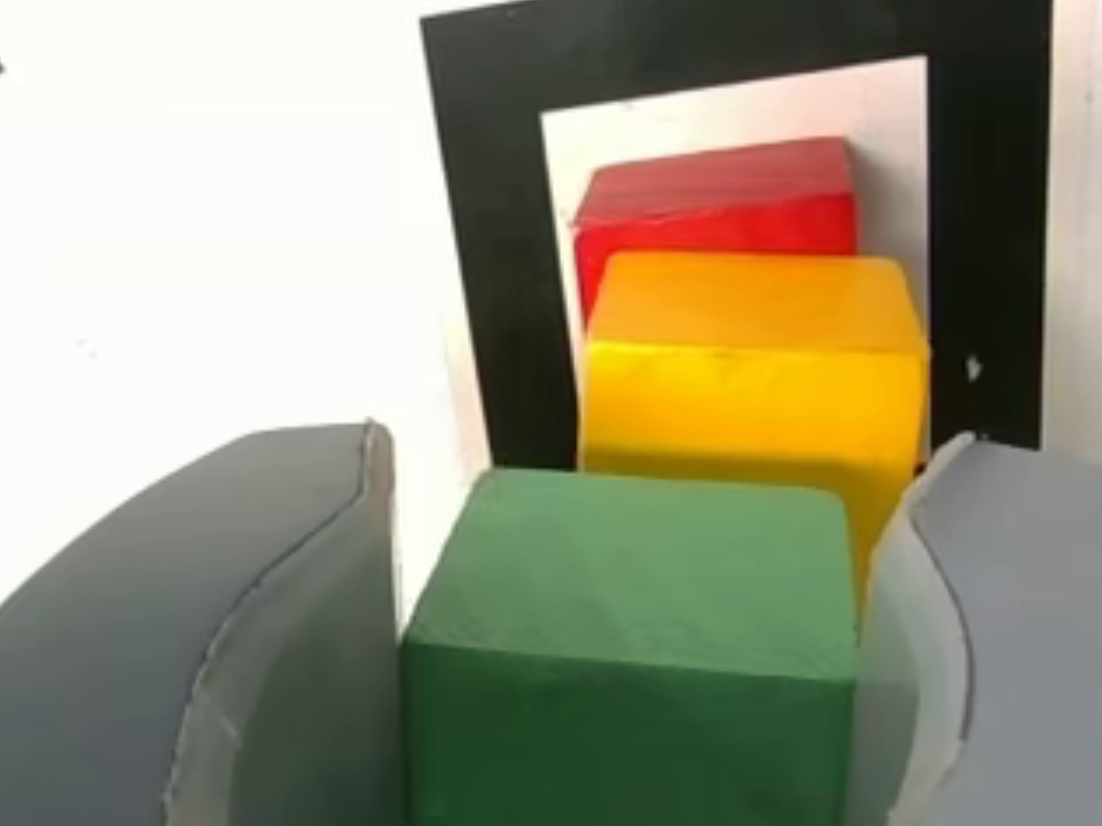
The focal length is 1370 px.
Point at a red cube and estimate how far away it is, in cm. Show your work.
Position in the image: (718, 197)
Opposite edges: (574, 250), (852, 180)
Size in the image = sqrt((852 - 574)^2 + (250 - 180)^2) = 287 px
Real size: about 4.1 cm
Distance from the camera = focal length * real size / size in the image = 1370 * 4.1 / 287 = 19.6 cm
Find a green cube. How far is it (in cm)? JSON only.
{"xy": [624, 712], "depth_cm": 11.8}
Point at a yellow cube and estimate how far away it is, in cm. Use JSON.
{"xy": [750, 379], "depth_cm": 16.1}
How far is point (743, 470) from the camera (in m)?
0.166
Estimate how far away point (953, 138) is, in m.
0.218
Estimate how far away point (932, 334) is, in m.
0.233
